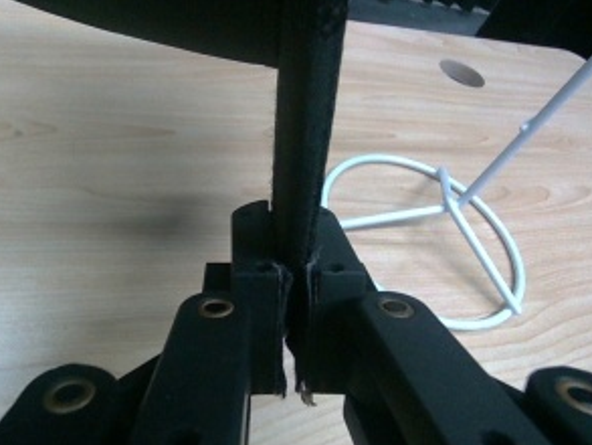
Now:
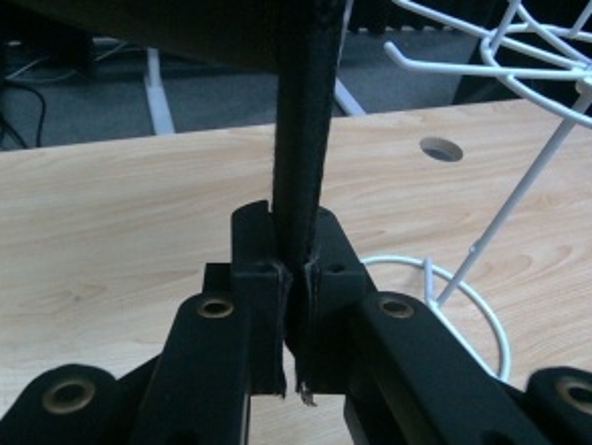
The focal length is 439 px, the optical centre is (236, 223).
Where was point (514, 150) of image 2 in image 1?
[536, 90]
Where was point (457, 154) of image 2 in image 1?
[478, 81]
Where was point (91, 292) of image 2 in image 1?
[37, 129]
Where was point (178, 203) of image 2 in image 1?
[161, 61]
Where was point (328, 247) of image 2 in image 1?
on the gripper
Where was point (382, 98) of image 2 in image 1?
hidden
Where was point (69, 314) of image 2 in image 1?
[4, 148]
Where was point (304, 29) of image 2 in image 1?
on the gripper
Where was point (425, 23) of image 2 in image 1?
out of view
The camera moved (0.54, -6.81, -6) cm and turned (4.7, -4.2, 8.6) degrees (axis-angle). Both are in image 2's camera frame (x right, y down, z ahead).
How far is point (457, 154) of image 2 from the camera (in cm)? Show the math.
In image 1: (478, 81)
Lens distortion: small
With the camera's turn undone = (478, 81) rotated by (-4.7, 4.2, -8.6) degrees = (492, 77)
Disparity in y = 77 - 154 = -77 px
Pixels from centre = 77 - 223 = -146 px
Depth = (focal length * move down - pixels from centre * move ahead) / disparity = (439 * (-6.81) - (-146) * (-6)) / (-77) = (-2989.59 - 876) / (-77) = -3865.59 / (-77) = 50.2 cm
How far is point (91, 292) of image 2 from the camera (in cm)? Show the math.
In image 1: (37, 129)
Lens distortion: small
With the camera's turn undone = (37, 129) rotated by (-4.7, 4.2, -8.6) degrees = (68, 195)
Disparity in y = 195 - 292 = -97 px
Pixels from centre = 195 - 223 = -28 px
Depth = (focal length * move down - pixels from centre * move ahead) / disparity = (439 * (-6.81) - (-28) * (-6)) / (-97) = (-2989.59 - 168) / (-97) = -3157.59 / (-97) = 32.6 cm
